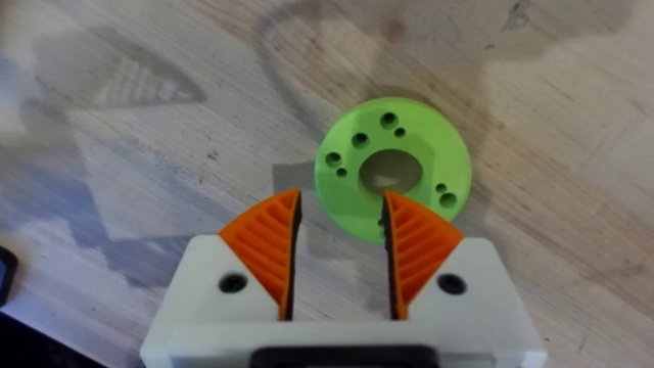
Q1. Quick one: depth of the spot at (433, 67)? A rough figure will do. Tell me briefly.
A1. 20 cm from the camera.

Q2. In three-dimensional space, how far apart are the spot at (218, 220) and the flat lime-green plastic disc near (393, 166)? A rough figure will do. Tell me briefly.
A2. 13 cm

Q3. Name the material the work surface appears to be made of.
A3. Wood, by the look of it.

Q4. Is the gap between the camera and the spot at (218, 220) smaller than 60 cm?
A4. yes

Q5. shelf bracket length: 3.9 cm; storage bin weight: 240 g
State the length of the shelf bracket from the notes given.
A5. The shelf bracket is listed as 3.9 cm long.

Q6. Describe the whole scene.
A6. A gripper with white mounts and orange ribbed fingers reaches in from the bottom of the view. Just beyond its fingertips, a bright green ring with a large central hole and several smaller holes lies on a pale wooden surface. Shadows fall across the surface, mostly on the left.

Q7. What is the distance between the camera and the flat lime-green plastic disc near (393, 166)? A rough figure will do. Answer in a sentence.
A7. It's 23 cm away.

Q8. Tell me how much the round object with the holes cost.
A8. I can't tell what it cost from the photo.

